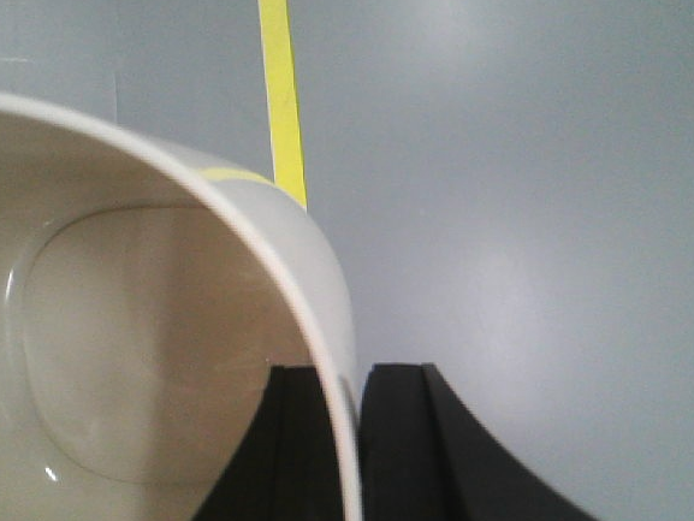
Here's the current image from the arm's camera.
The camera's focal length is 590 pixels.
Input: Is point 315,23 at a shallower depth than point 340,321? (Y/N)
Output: N
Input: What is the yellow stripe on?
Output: The grey surface
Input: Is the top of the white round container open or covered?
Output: It is open
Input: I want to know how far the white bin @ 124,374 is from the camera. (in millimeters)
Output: 215
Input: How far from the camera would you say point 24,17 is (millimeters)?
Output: 1117
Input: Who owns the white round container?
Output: I can't tell from the photo who owns the container.
